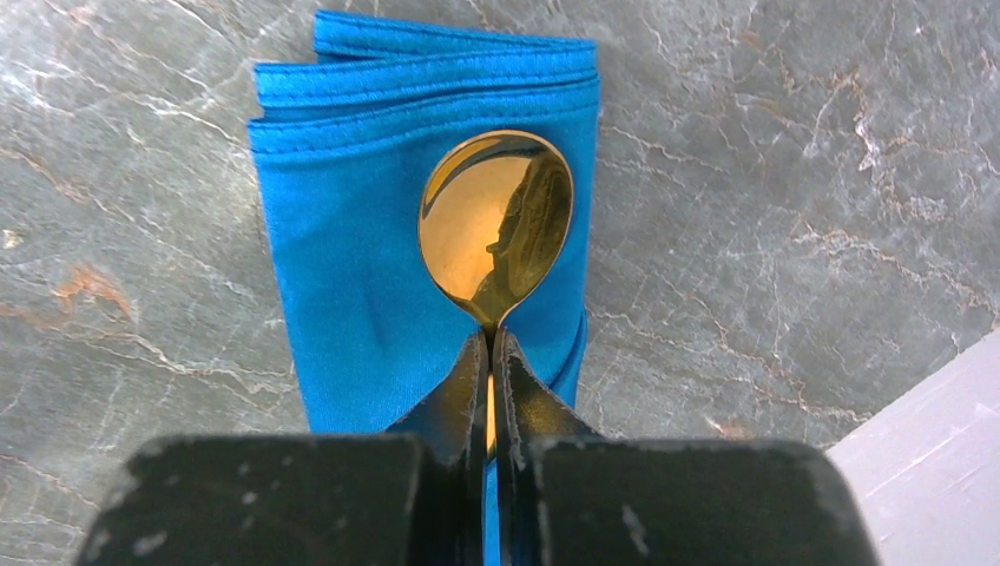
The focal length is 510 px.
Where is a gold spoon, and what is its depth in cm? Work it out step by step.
Location: (498, 191)
Edges: (445, 293), (543, 139)
Size in the image = sqrt((543 - 445)^2 + (293 - 139)^2) = 183 px
Actual size: about 4.5 cm
Distance from the camera = focal length * actual size / size in the image = 510 * 4.5 / 183 = 12.5 cm
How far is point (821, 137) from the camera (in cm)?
16.8
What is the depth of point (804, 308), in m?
0.199
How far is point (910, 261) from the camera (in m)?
0.201
